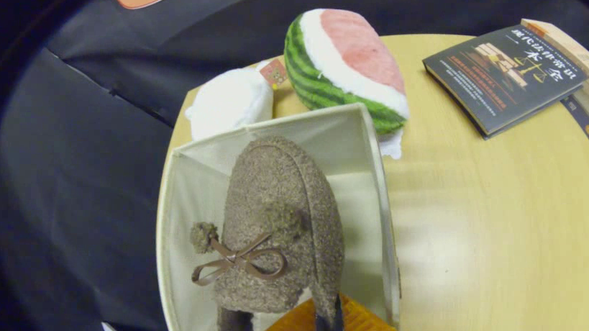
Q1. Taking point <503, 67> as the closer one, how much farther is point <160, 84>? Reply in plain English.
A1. It's 43.3 cm deeper.

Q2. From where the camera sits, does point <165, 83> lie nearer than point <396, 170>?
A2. No.

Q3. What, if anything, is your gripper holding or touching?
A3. A brown fuzzy item with a bow

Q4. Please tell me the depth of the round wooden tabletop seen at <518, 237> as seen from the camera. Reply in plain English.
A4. It's about 17.3 cm away.

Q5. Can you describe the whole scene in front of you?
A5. A light wooden table with a curved edge holds a pale, open-topped bin, with a brown fuzzy item decorated with a bow and pom-poms at the bin's opening. Behind the bin are a watermelon-patterned plush and a white soft object, and books lie off to the right. Dark fabric fills the background.

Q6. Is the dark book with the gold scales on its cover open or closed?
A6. Closed

